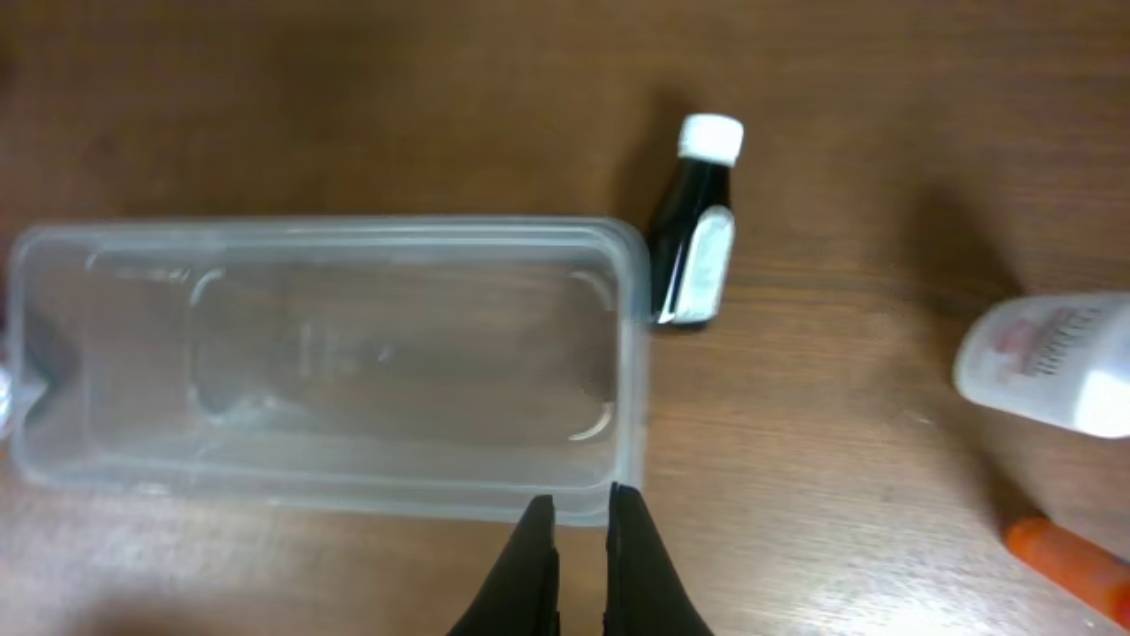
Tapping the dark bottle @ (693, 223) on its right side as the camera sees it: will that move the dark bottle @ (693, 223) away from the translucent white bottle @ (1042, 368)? yes
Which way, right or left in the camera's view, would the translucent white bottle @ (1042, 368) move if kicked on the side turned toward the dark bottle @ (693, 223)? right
